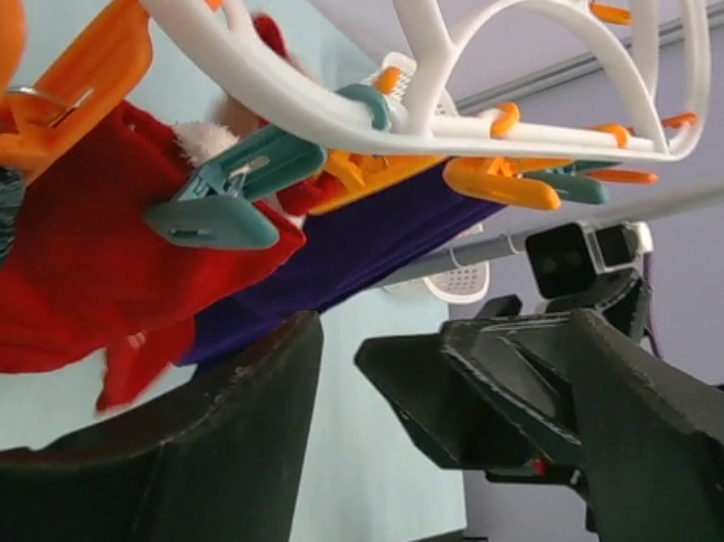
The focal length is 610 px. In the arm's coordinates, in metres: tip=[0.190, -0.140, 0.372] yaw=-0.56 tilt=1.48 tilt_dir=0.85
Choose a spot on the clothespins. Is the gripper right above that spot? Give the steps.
Clothespins: pixel (230, 194)
Going straight down, the gripper lands: left of the image
Error right in the image: about -0.042 m (measured parallel to the ground, though from here the point appears right of the landing spot)
Error up in the image: about 0.023 m
Image right, in the arm's axes = (cos(yaw), sin(yaw)) = (cos(-0.56), sin(-0.56)) = (0.847, -0.531)
Image up, in the arm's axes = (-sin(yaw), cos(yaw)) = (0.531, 0.847)
Move = error right * image right + error up * image up = -0.042 * (0.847, -0.531) + 0.023 * (0.531, 0.847) = (-0.023, 0.042) m
New position = tip + move = (0.190, -0.140) + (-0.023, 0.042) = (0.167, -0.098) m
Length of the move = sqrt((-0.023)^2 + 0.042^2) = 0.048 m
Lined up (within 0.02 m)? 0.048 >= 0.02, so no
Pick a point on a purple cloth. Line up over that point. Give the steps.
Purple cloth: pixel (370, 241)
Going straight down, the gripper lands: left of the image
Error right in the image: about 0.110 m
Error up in the image: about 0.105 m
Image right, in the arm's axes = (cos(yaw), sin(yaw)) = (cos(-0.56), sin(-0.56)) = (0.847, -0.531)
Image up, in the arm's axes = (-sin(yaw), cos(yaw)) = (0.531, 0.847)
Move = error right * image right + error up * image up = 0.110 * (0.847, -0.531) + 0.105 * (0.531, 0.847) = (0.149, 0.031) m
New position = tip + move = (0.190, -0.140) + (0.149, 0.031) = (0.339, -0.109) m
Length of the move = sqrt(0.149^2 + 0.031^2) = 0.152 m
Lined up before moving (within 0.02 m)? 0.152 >= 0.02, so no
